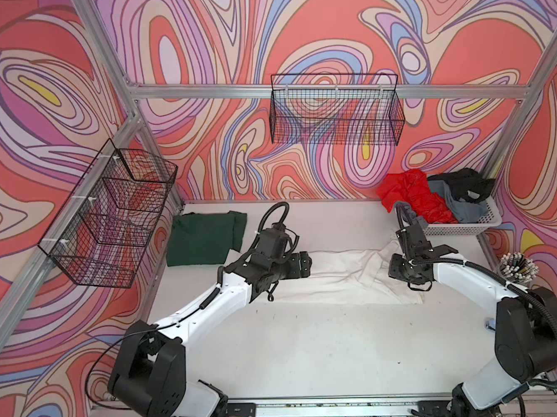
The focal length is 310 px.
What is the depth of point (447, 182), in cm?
115.2
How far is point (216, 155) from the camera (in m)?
1.128
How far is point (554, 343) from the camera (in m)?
0.474
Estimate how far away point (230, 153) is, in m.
1.120
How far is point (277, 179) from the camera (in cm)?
120.9
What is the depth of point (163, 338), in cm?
44.9
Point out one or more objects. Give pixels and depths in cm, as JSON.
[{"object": "black t-shirt", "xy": [469, 186], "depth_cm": 113.6}, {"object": "red t-shirt", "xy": [412, 188], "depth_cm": 118.0}, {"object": "folded green t-shirt", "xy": [190, 242], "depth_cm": 108.7}, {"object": "cup of pens", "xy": [517, 267], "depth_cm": 81.7}, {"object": "white plastic laundry basket", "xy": [446, 216], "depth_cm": 109.4}, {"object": "grey t-shirt", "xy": [463, 211], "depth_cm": 107.6}]
